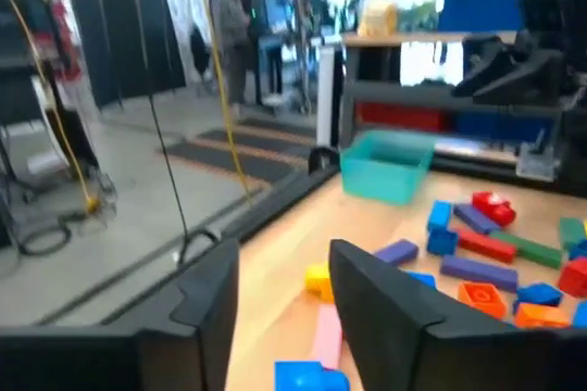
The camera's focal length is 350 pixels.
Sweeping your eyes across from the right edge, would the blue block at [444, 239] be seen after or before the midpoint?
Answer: before
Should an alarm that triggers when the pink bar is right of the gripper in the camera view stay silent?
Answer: no
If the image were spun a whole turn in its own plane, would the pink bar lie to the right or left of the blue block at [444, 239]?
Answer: left
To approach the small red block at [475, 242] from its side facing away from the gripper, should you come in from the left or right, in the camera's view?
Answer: right
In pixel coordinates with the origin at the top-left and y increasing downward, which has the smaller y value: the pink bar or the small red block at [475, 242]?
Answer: the small red block
